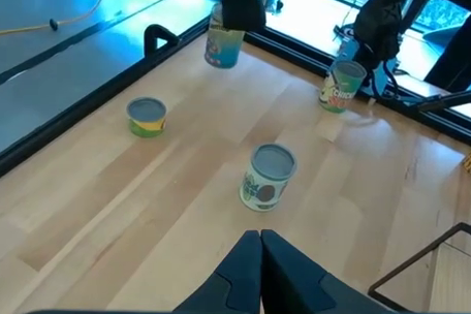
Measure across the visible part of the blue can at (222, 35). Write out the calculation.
Actual size ~ 6.4 cm
Edge pixels: (207, 33), (242, 39)
Apparent size = sqrt((242 - 207)**2 + (39 - 33)**2) = 36 px
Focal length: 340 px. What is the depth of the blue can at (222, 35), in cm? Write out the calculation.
Depth = focal length * actual size / apparent size = 340 * 6.4 / 36 = 60.4 cm
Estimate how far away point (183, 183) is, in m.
0.517
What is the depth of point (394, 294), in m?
0.460
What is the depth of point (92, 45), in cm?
215.4
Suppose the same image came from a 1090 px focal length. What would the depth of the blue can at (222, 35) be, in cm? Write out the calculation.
Depth = focal length * actual size / apparent size = 1090 * 6.4 / 36 = 193.8 cm
